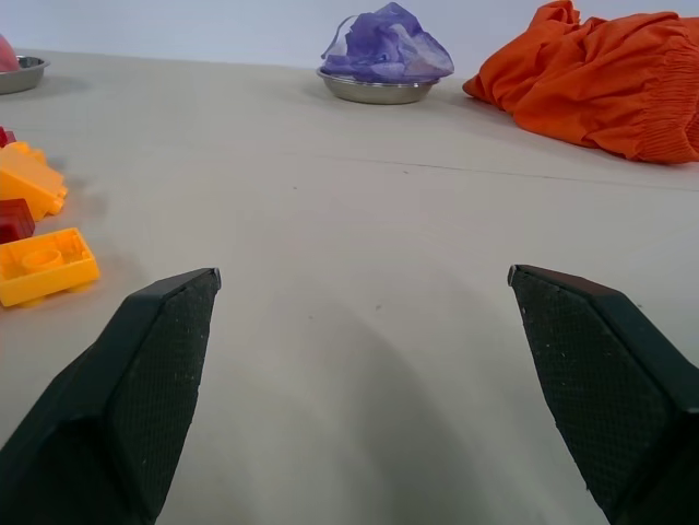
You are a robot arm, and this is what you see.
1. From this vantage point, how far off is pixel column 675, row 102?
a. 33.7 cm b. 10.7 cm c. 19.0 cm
a
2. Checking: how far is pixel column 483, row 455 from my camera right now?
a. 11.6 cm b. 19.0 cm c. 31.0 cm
a
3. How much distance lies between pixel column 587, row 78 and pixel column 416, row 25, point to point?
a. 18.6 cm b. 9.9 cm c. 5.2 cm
a
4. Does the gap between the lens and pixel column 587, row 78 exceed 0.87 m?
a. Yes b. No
b
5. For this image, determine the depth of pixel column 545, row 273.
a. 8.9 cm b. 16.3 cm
a
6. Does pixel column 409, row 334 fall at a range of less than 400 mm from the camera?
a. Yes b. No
a
